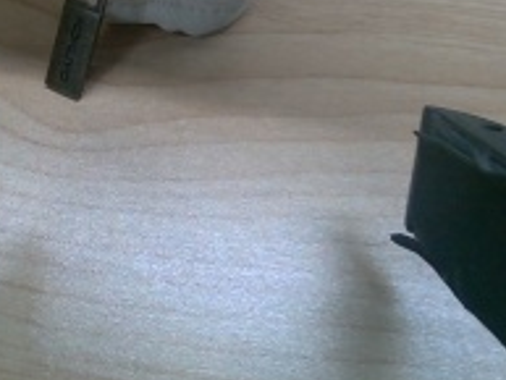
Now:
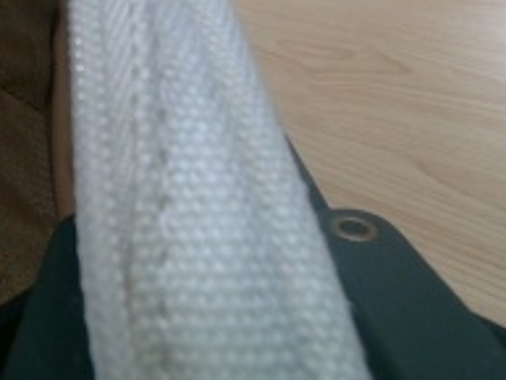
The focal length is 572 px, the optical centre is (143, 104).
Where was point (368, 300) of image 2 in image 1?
on the gripper
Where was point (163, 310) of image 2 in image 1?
moved
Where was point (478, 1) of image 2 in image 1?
out of view
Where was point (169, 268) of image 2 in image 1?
moved
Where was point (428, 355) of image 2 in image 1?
on the gripper
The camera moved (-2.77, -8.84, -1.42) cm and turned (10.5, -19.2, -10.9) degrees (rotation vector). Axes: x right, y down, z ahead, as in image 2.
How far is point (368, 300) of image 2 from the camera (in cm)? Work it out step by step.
Match in image 1: it moves with the camera, so can't triangulate
Depth by eye ≈ 6.3 cm
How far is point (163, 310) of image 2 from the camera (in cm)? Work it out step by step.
Match in image 1: it moved, so can't triangulate
Depth by eye ≈ 6.0 cm
